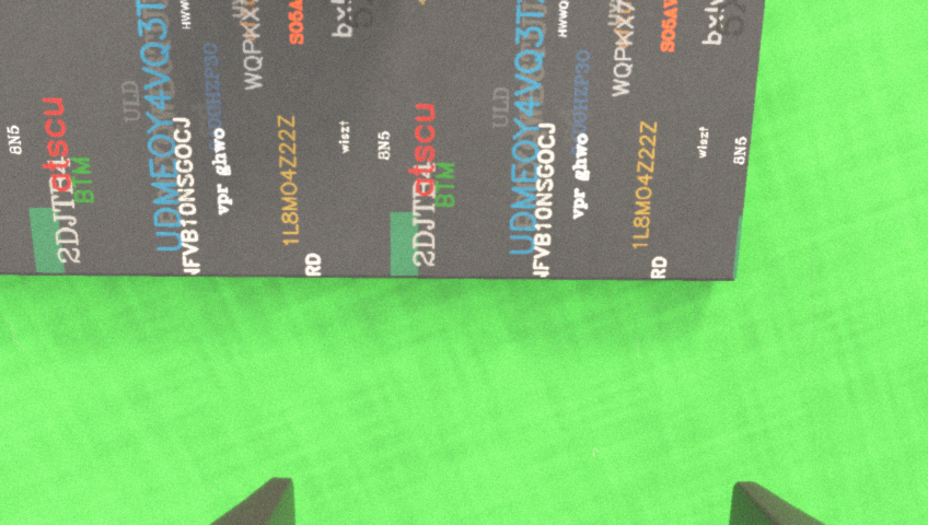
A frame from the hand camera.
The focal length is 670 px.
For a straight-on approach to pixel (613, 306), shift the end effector 33 mm to the right and 15 mm up.
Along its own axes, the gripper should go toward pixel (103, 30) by 93 mm to the left and 87 mm up.
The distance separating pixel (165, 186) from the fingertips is 112 mm.
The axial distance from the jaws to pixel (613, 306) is 72 mm.
